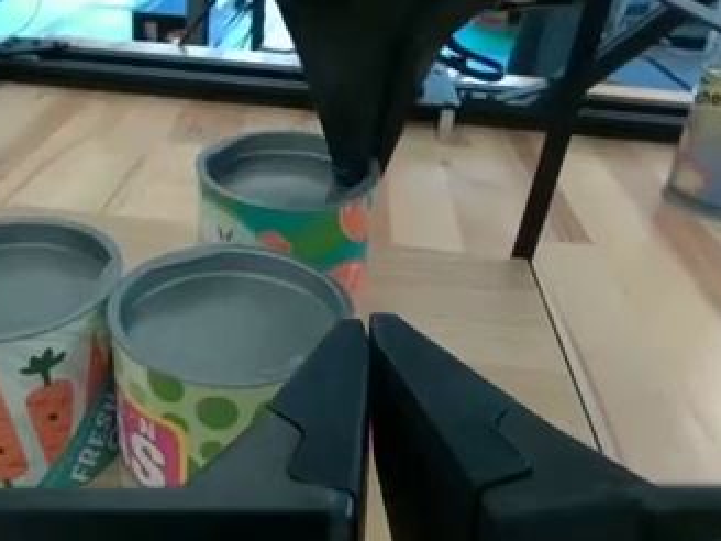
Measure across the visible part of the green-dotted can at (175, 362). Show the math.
Real span: about 6.7 cm
Edges: (119, 424), (275, 254)
Span in pixels = sqrt((275 - 119)^2 + (424 - 254)^2) = 231 px
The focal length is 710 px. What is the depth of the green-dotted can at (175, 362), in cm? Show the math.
Depth = focal length * real span / span in pixels = 710 * 6.7 / 231 = 20.6 cm
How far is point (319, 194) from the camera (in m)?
0.271
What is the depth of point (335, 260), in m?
0.247
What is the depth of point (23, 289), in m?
0.209
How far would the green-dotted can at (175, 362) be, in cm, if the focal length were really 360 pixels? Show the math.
Depth = focal length * real span / span in pixels = 360 * 6.7 / 231 = 10.4 cm
